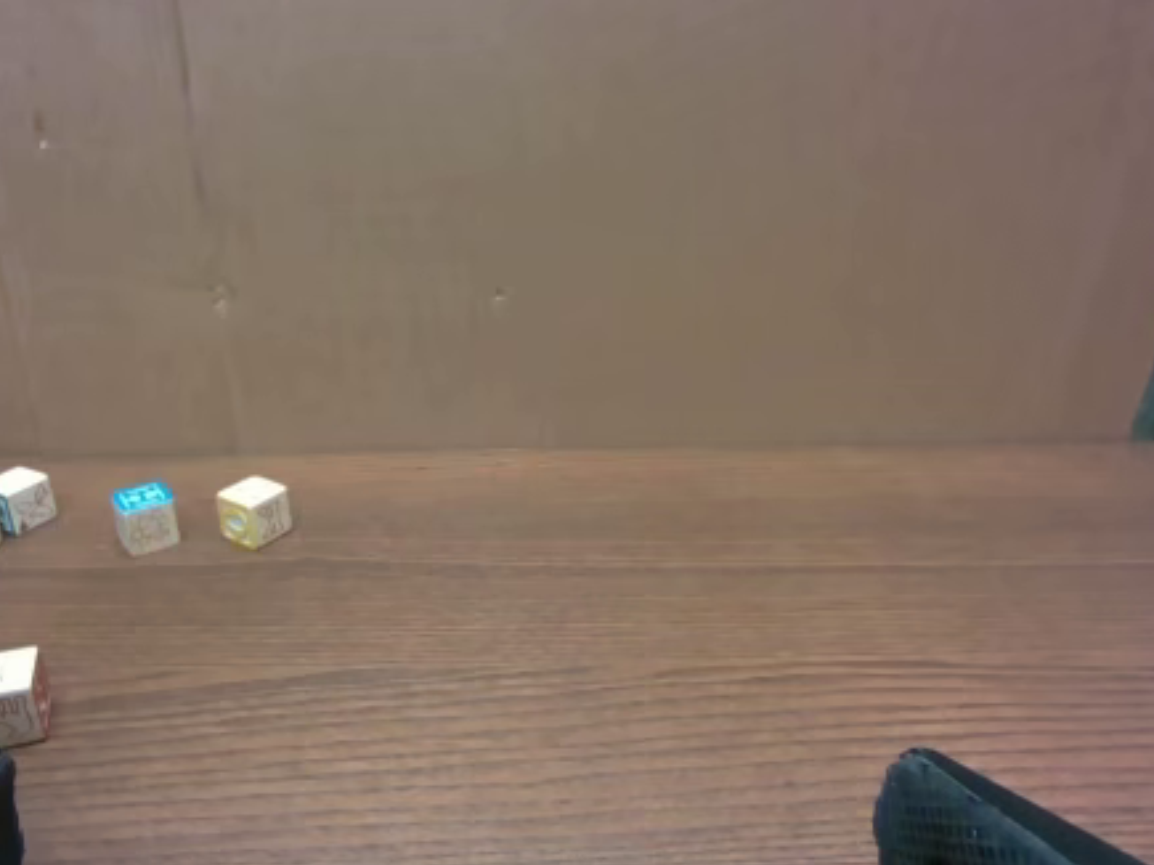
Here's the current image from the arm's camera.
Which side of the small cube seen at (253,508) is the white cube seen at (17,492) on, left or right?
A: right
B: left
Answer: B
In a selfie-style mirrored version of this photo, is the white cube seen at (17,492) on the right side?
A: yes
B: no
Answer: A
